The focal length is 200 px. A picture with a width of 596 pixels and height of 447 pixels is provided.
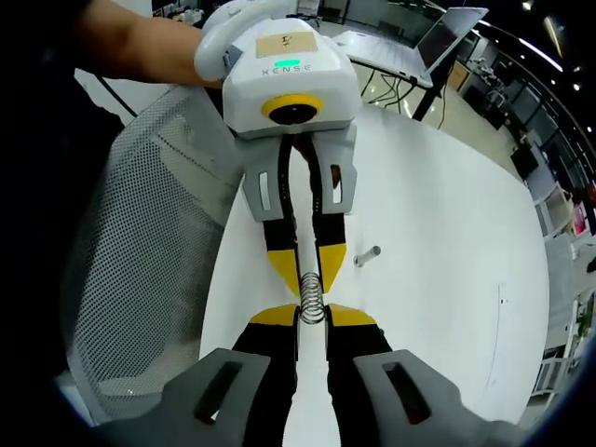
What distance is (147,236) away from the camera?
6.78 inches

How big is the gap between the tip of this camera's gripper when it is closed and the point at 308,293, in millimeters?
13

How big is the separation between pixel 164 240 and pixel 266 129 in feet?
0.636

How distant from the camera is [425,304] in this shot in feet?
0.802

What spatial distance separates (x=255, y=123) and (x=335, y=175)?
0.067 meters

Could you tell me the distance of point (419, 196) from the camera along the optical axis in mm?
329

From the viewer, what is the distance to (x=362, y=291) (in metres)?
0.247

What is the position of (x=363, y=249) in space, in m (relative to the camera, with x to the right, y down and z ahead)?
(0.084, 0.039, 0.273)

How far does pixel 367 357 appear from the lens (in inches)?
2.23

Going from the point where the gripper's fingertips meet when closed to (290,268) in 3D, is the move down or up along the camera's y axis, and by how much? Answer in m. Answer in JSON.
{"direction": "up", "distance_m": 0.028}

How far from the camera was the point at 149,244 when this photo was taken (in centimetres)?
17.5

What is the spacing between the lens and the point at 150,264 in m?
0.174

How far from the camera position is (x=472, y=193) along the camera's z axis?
1.188ft

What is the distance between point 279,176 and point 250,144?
3.0 centimetres

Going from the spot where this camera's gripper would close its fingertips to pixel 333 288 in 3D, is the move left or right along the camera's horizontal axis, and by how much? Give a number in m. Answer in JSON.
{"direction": "right", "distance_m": 0.033}

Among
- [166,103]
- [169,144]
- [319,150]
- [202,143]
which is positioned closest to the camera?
[319,150]

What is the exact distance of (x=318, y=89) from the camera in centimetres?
6.4

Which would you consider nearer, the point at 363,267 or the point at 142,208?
the point at 142,208

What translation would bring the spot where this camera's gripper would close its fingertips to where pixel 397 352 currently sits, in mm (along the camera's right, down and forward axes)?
(30, -14, -70)

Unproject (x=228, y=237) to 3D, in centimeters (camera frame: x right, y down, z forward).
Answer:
(-10.6, 2.1, 26.0)

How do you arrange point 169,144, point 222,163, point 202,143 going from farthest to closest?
point 222,163 → point 202,143 → point 169,144

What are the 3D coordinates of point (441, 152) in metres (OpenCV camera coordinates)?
(0.357, -0.182, 0.403)

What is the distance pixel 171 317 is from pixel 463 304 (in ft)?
1.511

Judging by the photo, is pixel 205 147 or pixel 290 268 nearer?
pixel 290 268

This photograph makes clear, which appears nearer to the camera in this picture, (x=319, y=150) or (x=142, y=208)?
(x=319, y=150)

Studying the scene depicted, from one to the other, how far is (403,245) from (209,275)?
308 millimetres
